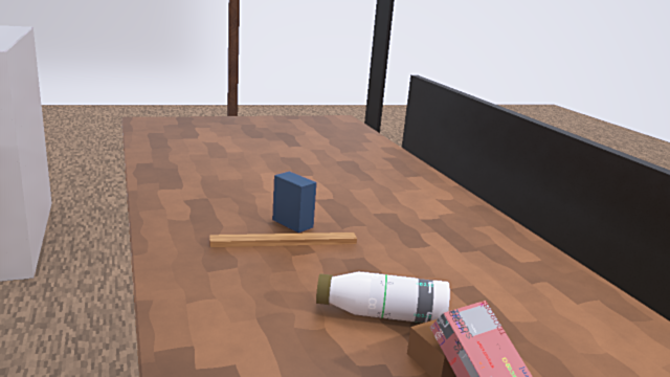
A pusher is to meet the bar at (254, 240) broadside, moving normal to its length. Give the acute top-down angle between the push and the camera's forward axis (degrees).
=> About 12 deg.
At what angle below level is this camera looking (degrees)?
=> About 20 deg.
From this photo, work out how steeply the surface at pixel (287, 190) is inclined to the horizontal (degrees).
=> About 90 deg.
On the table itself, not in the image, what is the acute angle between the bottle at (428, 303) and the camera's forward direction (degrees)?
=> About 86 deg.
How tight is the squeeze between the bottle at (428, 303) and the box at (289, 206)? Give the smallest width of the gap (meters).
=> About 0.160 meters.
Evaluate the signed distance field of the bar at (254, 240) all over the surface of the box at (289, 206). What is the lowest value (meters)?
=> About 0.016 meters.
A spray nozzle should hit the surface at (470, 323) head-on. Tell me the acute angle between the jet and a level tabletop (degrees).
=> About 59 deg.
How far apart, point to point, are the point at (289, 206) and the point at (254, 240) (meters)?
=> About 0.073 meters.
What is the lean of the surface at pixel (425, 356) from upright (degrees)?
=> About 0 deg.
